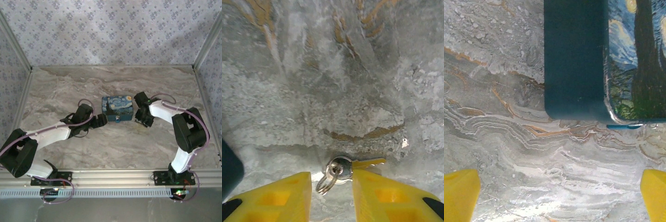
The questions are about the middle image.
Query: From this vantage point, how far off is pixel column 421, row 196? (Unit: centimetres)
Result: 6.4
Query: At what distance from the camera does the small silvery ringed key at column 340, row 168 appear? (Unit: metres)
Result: 0.099
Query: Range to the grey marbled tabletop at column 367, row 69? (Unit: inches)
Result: 3.2
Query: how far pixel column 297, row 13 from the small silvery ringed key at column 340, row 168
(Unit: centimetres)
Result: 8.0
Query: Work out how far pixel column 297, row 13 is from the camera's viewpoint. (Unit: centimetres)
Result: 7.8
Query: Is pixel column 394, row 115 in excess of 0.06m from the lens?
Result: Yes.
